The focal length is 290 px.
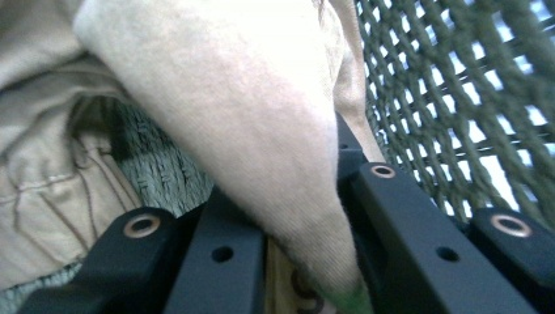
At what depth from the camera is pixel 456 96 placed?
4.11 inches

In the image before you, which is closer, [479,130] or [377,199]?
[377,199]

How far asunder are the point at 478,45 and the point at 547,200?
0.051 m

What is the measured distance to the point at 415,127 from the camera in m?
0.132

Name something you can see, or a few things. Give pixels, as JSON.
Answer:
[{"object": "beige cloth", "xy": [237, 124]}]

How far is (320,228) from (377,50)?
4.31 inches

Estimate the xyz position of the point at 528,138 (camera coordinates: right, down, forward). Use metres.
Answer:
(0.074, -0.006, 0.083)

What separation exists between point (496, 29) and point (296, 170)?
0.249 feet

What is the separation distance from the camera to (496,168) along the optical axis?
0.097m

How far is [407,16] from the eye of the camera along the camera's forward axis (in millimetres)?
118

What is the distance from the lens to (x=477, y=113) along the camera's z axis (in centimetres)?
9.8

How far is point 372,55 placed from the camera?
0.145m

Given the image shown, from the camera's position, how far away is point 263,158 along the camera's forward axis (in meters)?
0.064

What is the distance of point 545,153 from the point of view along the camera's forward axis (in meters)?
0.080

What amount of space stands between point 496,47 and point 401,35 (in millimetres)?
46

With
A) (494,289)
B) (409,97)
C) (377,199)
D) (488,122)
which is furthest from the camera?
(409,97)

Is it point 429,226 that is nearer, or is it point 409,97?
point 429,226

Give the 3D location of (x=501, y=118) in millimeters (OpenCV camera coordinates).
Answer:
(71, -12, 89)
